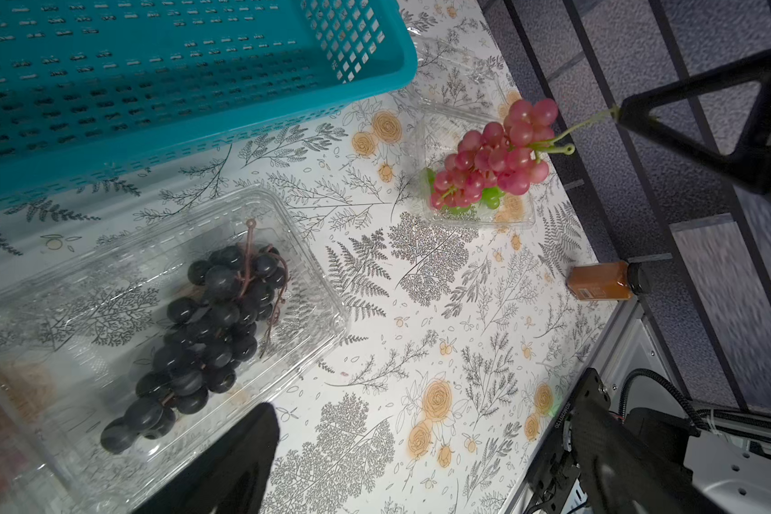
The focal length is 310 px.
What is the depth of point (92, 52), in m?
0.24
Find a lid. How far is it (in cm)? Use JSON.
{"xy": [638, 279], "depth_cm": 42.0}
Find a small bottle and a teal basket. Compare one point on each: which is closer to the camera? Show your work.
Small bottle: pixel (602, 281), depth ≈ 45.4 cm
Teal basket: pixel (141, 68), depth ≈ 25.1 cm
Comparison: 25.1 < 45.4
Closer to the camera: teal basket
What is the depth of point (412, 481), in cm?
31.4
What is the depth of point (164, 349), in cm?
20.6
